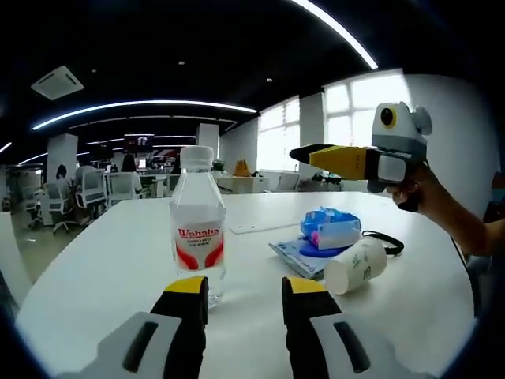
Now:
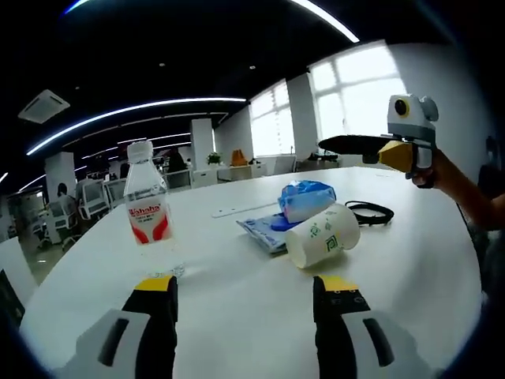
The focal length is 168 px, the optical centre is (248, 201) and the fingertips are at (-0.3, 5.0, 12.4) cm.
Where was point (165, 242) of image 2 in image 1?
[216, 268]
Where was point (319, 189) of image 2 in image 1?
[348, 220]
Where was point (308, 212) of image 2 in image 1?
[338, 241]
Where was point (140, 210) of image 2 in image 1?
[195, 232]
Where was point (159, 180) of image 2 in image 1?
[219, 197]
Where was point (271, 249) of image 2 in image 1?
[310, 276]
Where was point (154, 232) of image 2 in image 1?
[207, 258]
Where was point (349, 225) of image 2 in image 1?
[380, 257]
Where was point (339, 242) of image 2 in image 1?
[371, 273]
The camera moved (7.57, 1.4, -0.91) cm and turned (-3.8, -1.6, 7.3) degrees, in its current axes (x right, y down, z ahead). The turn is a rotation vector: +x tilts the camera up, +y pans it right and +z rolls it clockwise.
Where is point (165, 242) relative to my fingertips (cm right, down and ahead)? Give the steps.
Same point in image 1: (216, 268)
Lens distortion: too large to triangulate
Depth ≈ 17.2 cm
Right of the camera ≈ -9.6 cm
Down from the camera ≈ 4.6 cm
From the fingertips = (right, down, depth) - fingertips = (-9.6, 4.6, 17.2) - (-0.3, 5.0, 12.4) = (-9.3, -0.4, 4.8) cm
Between the fingers? no
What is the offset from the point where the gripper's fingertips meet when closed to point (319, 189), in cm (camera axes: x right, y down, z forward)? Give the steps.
Same point in image 1: (348, 220)
Lens distortion: too large to triangulate
Depth ≈ 29.3 cm
Right of the camera ≈ 13.1 cm
Down from the camera ≈ -2.2 cm
From the fingertips = (right, down, depth) - fingertips = (13.1, -2.2, 29.3) - (-0.3, 5.0, 12.4) = (13.4, -7.2, 16.9) cm
Between the fingers? no
